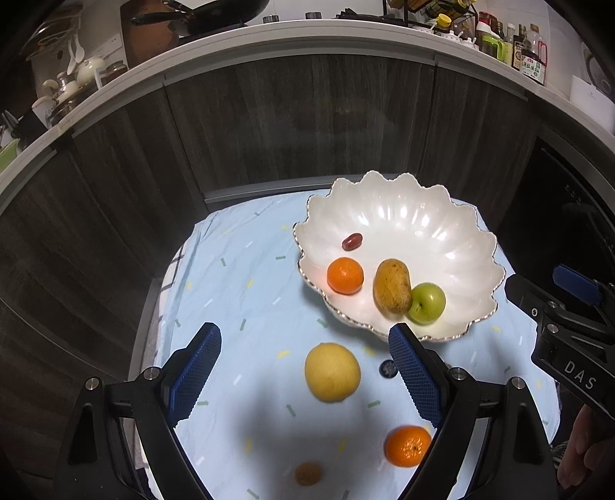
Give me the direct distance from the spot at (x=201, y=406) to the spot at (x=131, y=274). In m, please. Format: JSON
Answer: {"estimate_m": 0.729}
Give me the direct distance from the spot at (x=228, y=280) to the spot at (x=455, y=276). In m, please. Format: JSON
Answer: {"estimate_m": 0.328}
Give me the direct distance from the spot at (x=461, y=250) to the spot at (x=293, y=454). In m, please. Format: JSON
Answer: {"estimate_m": 0.351}
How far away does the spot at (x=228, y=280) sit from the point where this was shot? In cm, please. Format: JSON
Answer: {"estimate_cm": 32.6}
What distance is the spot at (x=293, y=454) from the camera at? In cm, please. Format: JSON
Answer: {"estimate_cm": 18.3}
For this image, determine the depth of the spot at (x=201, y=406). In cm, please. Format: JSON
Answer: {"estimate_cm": 21.5}
